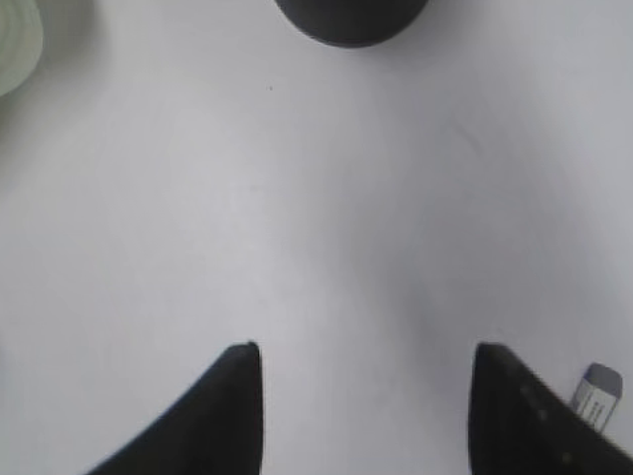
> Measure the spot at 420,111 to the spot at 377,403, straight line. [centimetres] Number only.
13.7
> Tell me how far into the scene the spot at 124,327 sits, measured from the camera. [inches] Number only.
12.2
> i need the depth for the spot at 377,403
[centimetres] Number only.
30.9
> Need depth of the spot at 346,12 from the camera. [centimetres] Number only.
23.2
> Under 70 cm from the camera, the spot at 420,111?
yes
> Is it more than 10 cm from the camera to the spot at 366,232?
yes
